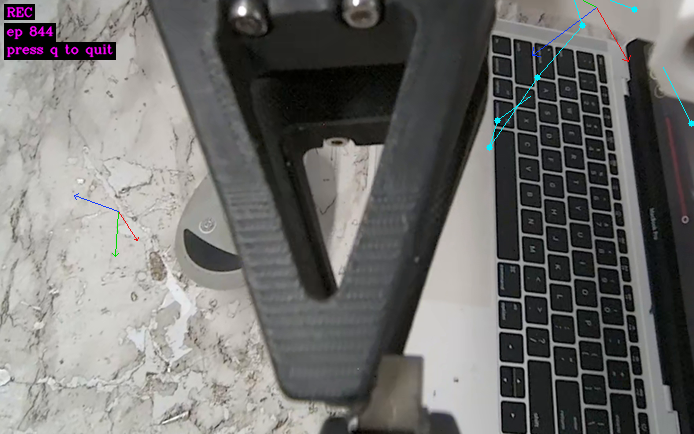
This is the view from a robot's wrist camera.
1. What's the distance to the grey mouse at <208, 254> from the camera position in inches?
11.9
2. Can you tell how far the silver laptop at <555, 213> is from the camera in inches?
14.8
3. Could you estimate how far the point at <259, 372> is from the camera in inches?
12.9
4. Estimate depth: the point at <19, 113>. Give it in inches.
13.8
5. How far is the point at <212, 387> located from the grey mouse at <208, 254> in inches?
3.0
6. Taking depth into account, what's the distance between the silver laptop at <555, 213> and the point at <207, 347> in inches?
9.8
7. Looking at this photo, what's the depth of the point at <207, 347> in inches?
12.9
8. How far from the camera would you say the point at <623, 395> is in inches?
13.6
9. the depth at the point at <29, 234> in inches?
13.1
